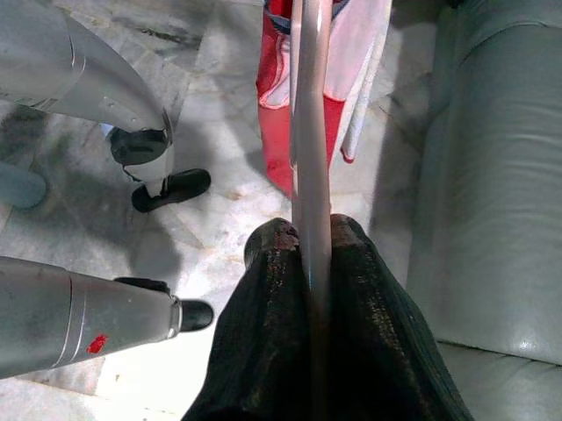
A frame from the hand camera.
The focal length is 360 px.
Compared with the spot at x=5, y=89, is the spot at x=13, y=406 closer to the camera? Answer yes or no. no
Need to know if the spot at x=234, y=209 is further from the camera than the spot at x=19, y=301. Answer yes or no. yes
Which one's further back, the spot at x=546, y=149 or the spot at x=41, y=351? spot at x=546, y=149
Using depth, how far is the spot at x=546, y=149 from the spot at x=13, y=406 in millimeters? Digits only. 1042
Give me the depth of the spot at x=42, y=290. I need it in millimeters. Digits only. 269
distance from the spot at x=42, y=290 to the spot at x=19, y=301 in millimeters? Digits only. 20
Give an estimate of the distance between the spot at x=234, y=209 and the spot at x=41, y=351. I need it in millimeters. Digits only. 579
